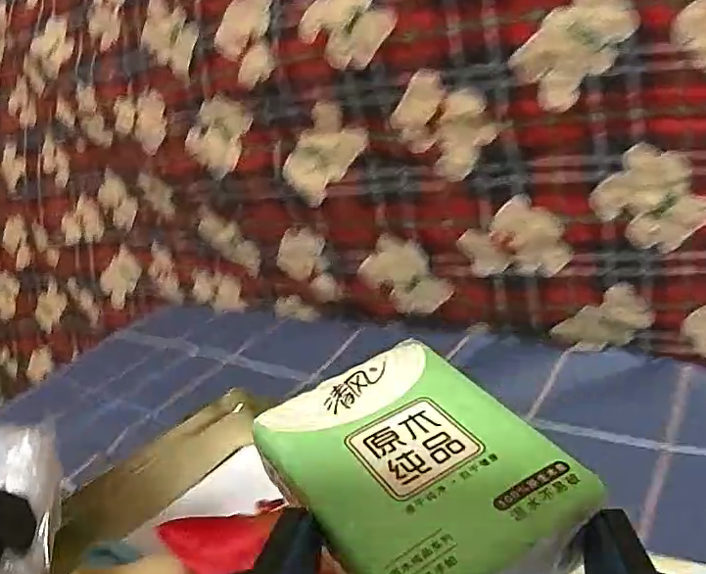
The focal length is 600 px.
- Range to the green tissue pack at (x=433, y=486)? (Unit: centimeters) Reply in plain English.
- Estimated at 10.8 cm.
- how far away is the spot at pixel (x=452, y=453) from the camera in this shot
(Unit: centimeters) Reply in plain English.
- About 11.3 cm from the camera.
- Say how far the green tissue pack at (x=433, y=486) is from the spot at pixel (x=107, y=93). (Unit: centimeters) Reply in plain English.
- Somewhere around 57.5 cm.
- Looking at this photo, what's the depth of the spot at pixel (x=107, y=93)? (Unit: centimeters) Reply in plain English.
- The depth is 55.8 cm.
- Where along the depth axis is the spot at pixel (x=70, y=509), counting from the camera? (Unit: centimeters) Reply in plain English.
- Approximately 27.7 cm.
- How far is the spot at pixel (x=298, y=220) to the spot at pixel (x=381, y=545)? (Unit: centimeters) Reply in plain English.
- It's about 41.7 cm.
